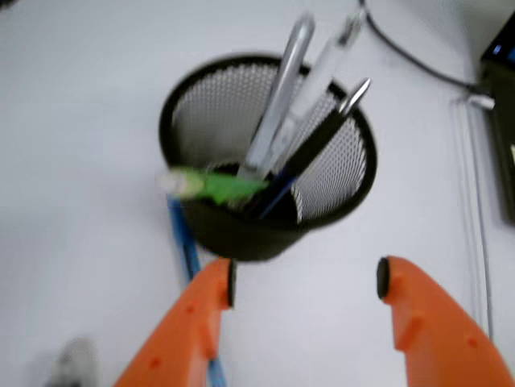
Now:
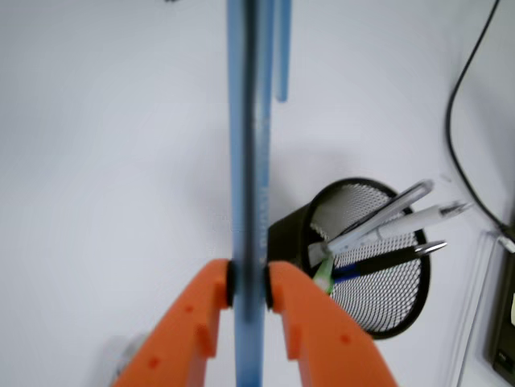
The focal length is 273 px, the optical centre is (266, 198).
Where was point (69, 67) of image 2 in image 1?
out of view
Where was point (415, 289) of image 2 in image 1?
[359, 159]
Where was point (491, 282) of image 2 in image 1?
[482, 149]
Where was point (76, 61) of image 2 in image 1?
out of view
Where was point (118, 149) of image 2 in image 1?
out of view
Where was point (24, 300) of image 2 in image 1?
out of view
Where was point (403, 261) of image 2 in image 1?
[332, 133]
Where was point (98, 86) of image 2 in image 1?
out of view
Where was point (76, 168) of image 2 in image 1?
out of view
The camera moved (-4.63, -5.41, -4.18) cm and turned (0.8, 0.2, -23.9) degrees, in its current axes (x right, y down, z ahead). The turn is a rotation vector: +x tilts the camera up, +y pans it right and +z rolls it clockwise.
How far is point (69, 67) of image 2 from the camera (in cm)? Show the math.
Match in image 1: out of view, so can't triangulate
Estimated depth: about 22.8 cm
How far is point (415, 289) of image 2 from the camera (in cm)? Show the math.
Match in image 1: (359, 159)
Lens distortion: small
Without the rotation = (359, 159) rotated by (-0.8, -0.2, 23.9) degrees = (365, 204)
Shift in y = 204 - 289 = -85 px
Pixels from centre = 204 - 198 = 6 px
Depth = (focal length * move down - pixels from centre * move ahead) / shift = (273 * (-5.41) - 6 * (-4.18)) / (-85) = (-1476.93 - (-25.08)) / (-85) = -1451.85 / (-85) = 17.1 cm
